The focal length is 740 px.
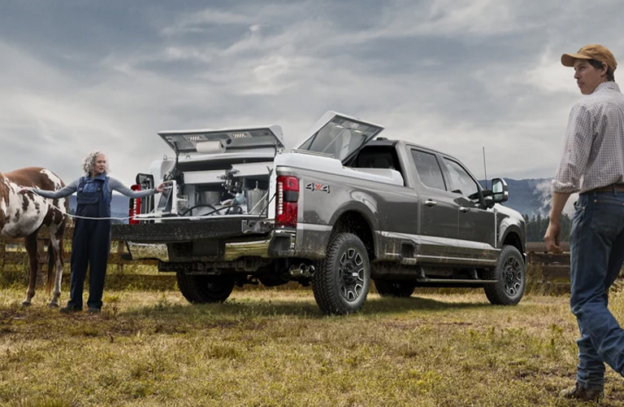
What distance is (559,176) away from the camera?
422 centimetres

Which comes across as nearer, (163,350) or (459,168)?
(163,350)

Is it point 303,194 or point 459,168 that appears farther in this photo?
point 459,168

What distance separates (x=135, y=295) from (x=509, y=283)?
6.20 meters

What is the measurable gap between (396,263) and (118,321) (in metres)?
3.63

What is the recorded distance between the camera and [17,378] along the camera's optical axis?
455 centimetres

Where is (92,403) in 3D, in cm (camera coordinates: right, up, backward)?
(-119, -108, -400)

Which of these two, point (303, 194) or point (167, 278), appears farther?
point (167, 278)

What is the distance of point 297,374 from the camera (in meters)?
4.69

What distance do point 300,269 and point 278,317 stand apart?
58 cm

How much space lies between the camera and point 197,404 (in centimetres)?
393

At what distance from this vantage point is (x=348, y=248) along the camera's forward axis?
334 inches

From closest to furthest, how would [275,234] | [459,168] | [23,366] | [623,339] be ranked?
[623,339] < [23,366] < [275,234] < [459,168]

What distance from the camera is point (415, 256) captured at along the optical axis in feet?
31.4

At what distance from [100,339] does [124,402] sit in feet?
7.93

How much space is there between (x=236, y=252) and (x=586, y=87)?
4.53 metres

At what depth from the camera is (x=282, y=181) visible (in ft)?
25.4

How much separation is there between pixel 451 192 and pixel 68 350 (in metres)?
6.39

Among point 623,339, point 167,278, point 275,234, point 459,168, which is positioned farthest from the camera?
point 167,278

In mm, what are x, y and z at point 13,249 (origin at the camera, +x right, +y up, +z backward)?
(-6036, -928, -14945)

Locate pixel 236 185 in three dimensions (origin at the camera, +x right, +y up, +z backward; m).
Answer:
(-0.90, 0.22, -8.74)

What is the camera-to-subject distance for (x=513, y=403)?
419 centimetres

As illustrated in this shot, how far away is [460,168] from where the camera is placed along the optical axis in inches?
440
